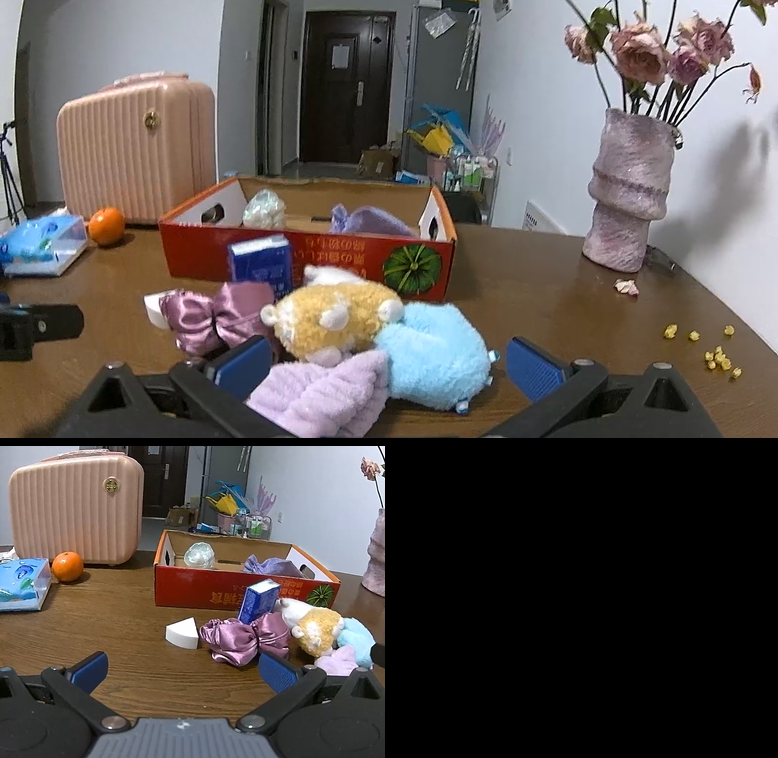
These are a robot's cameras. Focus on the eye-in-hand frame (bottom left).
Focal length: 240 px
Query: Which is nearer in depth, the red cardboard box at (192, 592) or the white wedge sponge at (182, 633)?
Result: Going with the white wedge sponge.
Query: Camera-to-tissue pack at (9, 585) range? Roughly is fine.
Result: I'd say 29 centimetres.
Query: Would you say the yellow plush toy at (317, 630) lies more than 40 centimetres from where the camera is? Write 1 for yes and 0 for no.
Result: 0
